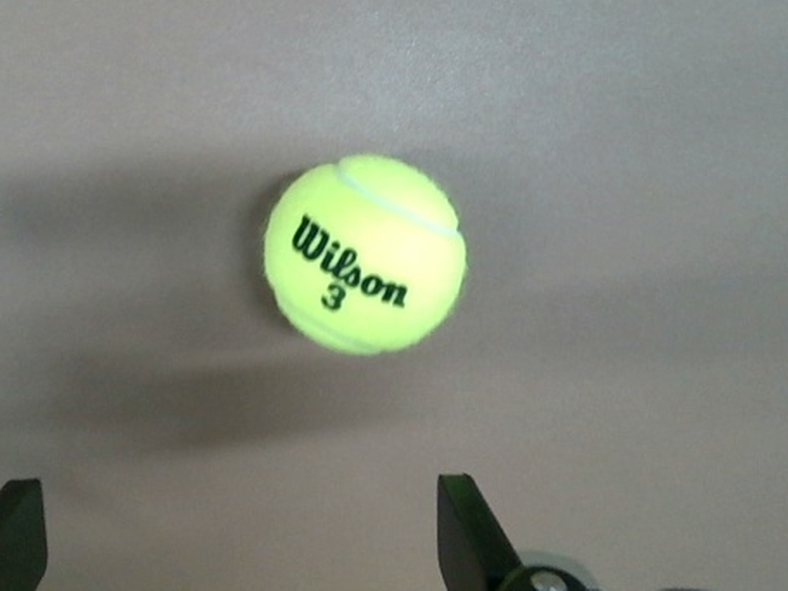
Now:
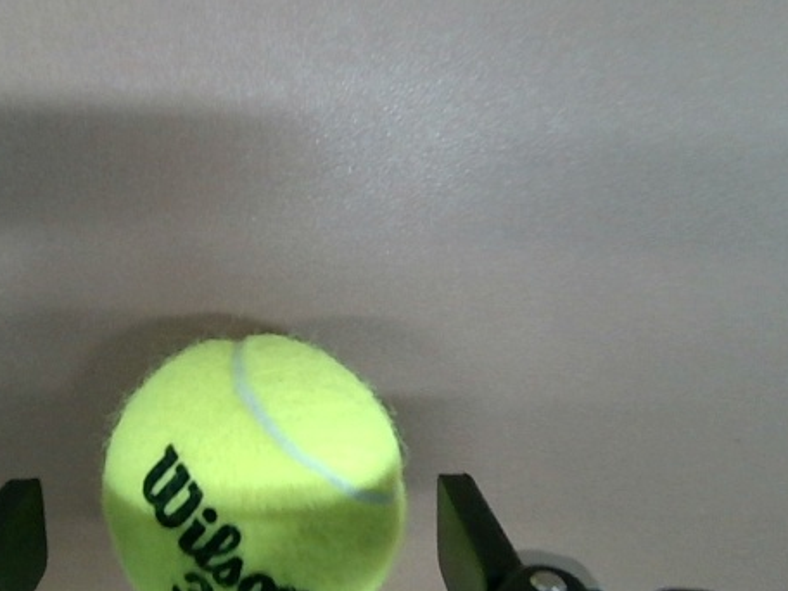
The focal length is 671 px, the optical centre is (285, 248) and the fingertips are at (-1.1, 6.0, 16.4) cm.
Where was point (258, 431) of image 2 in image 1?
[357, 195]
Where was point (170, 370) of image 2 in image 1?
[295, 183]
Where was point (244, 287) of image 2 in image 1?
[334, 137]
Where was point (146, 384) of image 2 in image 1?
[281, 197]
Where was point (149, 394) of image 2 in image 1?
[285, 198]
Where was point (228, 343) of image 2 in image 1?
[331, 163]
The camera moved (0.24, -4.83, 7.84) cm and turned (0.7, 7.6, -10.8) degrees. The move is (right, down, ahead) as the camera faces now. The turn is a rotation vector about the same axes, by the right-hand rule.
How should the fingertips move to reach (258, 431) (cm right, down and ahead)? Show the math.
Match in image 1: (357, 195)
Lens distortion: small
Corrected for the turn = (357, 195) rotated by (-0.7, -7.6, 10.8) degrees = (276, 209)
Shift in y = 209 - 431 = -222 px
Pixels from centre = 209 - 248 = -39 px
Depth = (focal length * move down - pixels from centre * move ahead) / shift = (671 * (-4.83) - (-39) * 7.84) / (-222) = (-3240.93 - (-305.76)) / (-222) = -2935.17 / (-222) = 13.2 cm
Right of the camera = (x - centre x) * depth / focal length = (258 - 285) * 13.2 / 671 = -0.5 cm
Down from the camera = (y - centre y) * depth / focal length = (431 - 248) * 13.2 / 671 = 3.6 cm
From the fingertips = (right, down, depth) - fingertips = (-0.5, 3.6, 13.2) - (-1.1, 6.0, 16.4) = (0.6, -2.4, -3.2) cm
Between the fingers? no
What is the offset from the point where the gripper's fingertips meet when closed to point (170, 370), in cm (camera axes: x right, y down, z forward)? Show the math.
Match in image 1: (295, 183)
Lens distortion: small
Corrected for the turn = (295, 183) rotated by (-0.7, -7.6, 10.8) degrees = (218, 186)
Shift in y = 186 - 370 = -184 px
Pixels from centre = 186 - 248 = -62 px
Depth = (focal length * move down - pixels from centre * move ahead) / shift = (671 * (-4.83) - (-62) * 7.84) / (-184) = (-3240.93 - (-486.08)) / (-184) = -2754.85 / (-184) = 15.0 cm
Right of the camera = (x - centre x) * depth / focal length = (170 - 285) * 15.0 / 671 = -2.6 cm
Down from the camera = (y - centre y) * depth / focal length = (370 - 248) * 15.0 / 671 = 2.7 cm
From the fingertips = (right, down, depth) - fingertips = (-2.6, 2.7, 15.0) - (-1.1, 6.0, 16.4) = (-1.5, -3.3, -1.4) cm
Between the fingers? no
